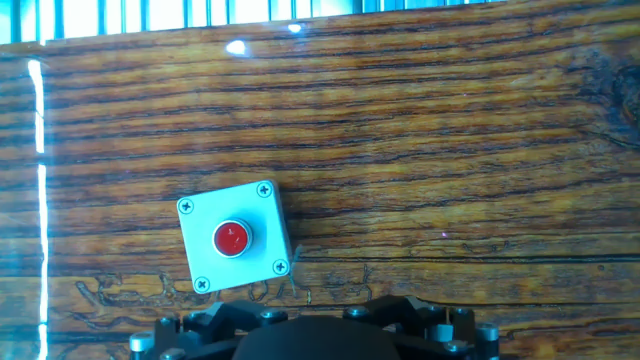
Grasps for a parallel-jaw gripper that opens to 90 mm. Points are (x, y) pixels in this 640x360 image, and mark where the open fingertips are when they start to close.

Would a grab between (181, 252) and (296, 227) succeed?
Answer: Yes

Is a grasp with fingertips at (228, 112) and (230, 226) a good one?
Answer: No

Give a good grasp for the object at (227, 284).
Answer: [[179, 246], [295, 221]]

